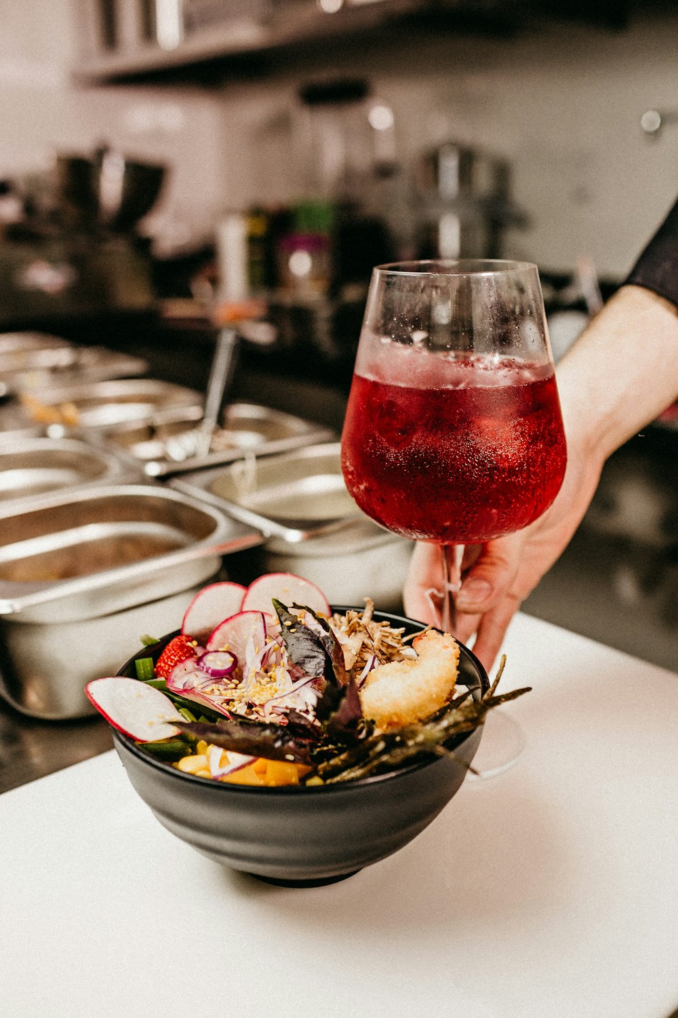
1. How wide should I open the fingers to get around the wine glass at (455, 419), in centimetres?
I'd estimate 9.0 centimetres.
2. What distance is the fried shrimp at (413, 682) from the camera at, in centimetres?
The camera is 46.6 centimetres from the fried shrimp at (413, 682).
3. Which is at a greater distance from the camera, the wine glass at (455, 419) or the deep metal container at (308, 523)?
That's the deep metal container.
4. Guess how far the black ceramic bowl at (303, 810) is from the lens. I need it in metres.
The depth is 0.427 metres.
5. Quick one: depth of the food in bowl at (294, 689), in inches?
Somewhere near 19.0 inches.
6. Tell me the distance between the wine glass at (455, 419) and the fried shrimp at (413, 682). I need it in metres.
They're about 0.114 metres apart.
